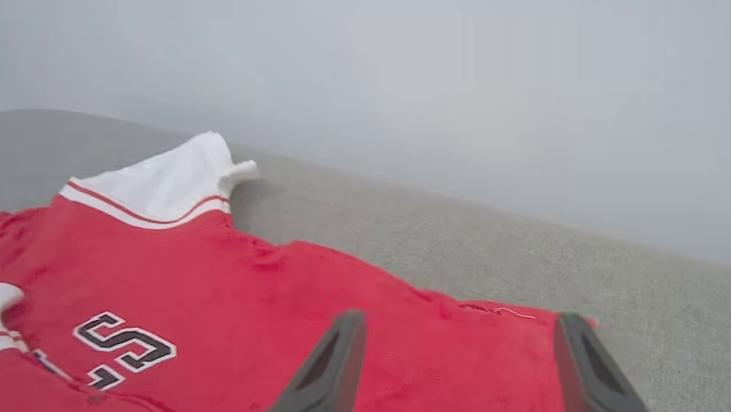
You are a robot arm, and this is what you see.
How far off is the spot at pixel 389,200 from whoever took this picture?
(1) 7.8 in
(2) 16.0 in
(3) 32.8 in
(2)

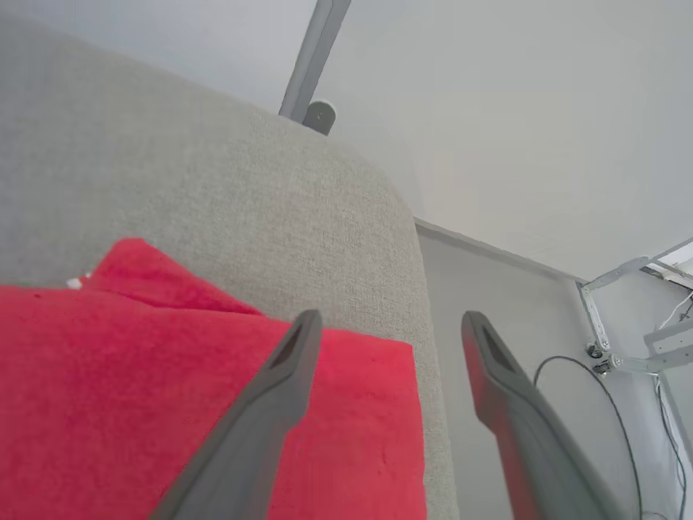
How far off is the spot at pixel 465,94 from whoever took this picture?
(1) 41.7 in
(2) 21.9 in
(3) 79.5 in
(2)

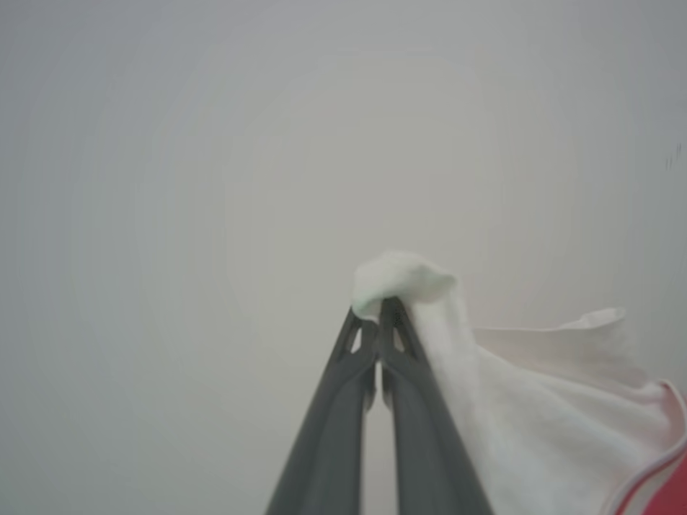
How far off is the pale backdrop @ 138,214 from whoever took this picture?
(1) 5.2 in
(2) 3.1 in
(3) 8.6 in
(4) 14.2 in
(4)

